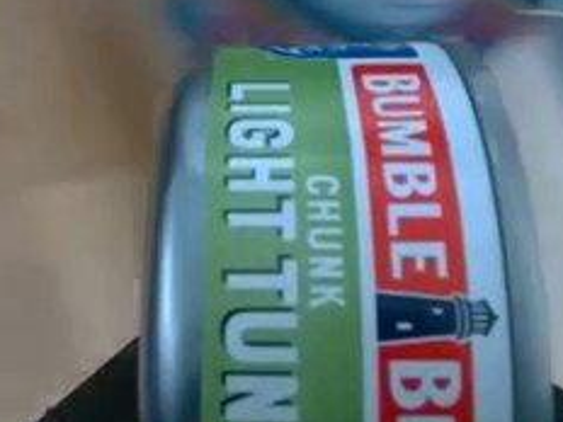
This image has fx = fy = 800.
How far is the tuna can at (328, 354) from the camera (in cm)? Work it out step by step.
Physical size ≈ 3.7 cm
Edges: (141, 354), (542, 354)
Apparent size = 542 − 141 = 401 px
Distance from the camera = focal length × physical size / apparent size = 800 × 3.7 / 401 = 7.4 cm
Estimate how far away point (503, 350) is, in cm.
7.3
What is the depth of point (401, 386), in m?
0.07
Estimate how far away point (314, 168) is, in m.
0.08
